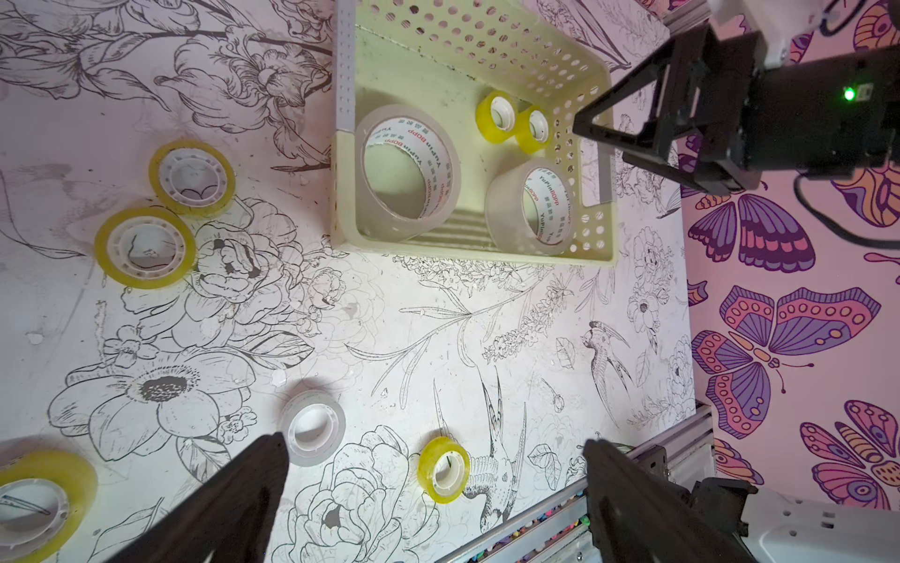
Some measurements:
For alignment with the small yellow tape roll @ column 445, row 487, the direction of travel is right.
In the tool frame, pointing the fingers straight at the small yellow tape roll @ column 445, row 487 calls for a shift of 1.1 cm right and 20.9 cm down.
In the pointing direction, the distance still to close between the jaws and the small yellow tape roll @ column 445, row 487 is 11.6 cm.
